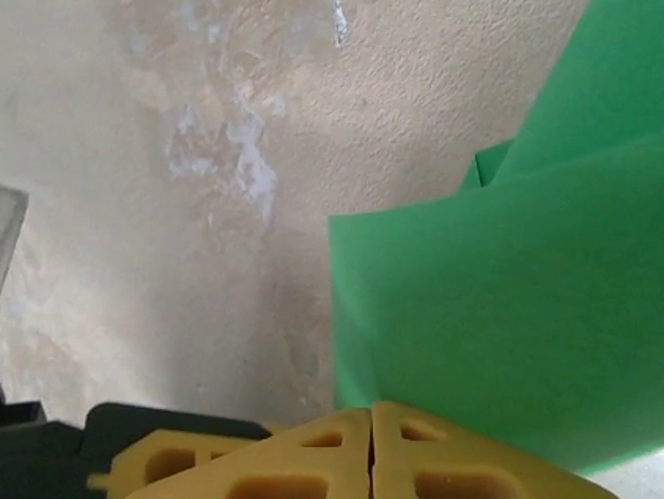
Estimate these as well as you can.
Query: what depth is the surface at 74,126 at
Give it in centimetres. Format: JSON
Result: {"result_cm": 19.3}
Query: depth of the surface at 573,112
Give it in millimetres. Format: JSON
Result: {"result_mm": 80}
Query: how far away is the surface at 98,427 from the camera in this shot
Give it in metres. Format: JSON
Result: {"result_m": 0.131}
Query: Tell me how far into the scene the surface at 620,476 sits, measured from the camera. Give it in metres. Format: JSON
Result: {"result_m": 0.102}
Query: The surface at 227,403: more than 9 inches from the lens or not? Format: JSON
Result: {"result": false}
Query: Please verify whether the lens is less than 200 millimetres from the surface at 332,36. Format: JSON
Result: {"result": true}
